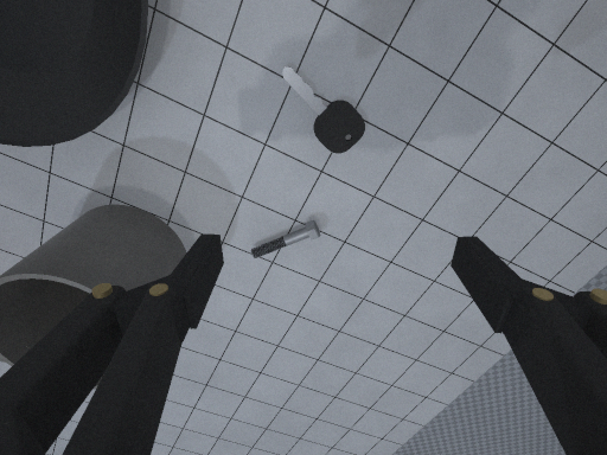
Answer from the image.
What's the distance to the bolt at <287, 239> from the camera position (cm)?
The camera is 22.9 centimetres from the bolt at <287, 239>.
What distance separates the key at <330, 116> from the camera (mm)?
Around 195 millimetres.
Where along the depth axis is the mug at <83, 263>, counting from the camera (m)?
It's roughly 0.171 metres from the lens.
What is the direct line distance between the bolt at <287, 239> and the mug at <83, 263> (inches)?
roughly 4.7 inches
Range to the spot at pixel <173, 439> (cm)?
36.3 centimetres or so.
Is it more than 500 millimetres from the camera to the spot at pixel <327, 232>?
nope
